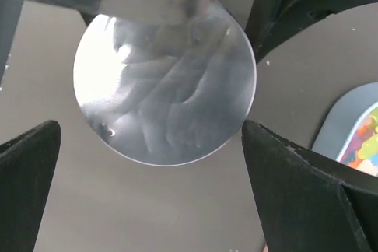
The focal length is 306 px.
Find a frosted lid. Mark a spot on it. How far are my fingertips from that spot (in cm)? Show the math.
Where the fingertips would meet: at (150, 127), depth: about 14.9 cm
Frosted lid: at (166, 99), depth: about 14.2 cm
Forward = object depth - fingertip depth = 14.2 - 14.9 = -0.7 cm
Right of the fingertips: about 0.7 cm
Down from the fingertips: about -1.4 cm
Straight-line distance = sqrt(forward^2 + right^2 + down^2) = sqrt((-0.7)^2 + 0.7^2 + (-1.4)^2) = 1.7 cm
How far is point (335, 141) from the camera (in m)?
0.213
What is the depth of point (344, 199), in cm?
6.9
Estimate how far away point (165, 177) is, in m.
0.261
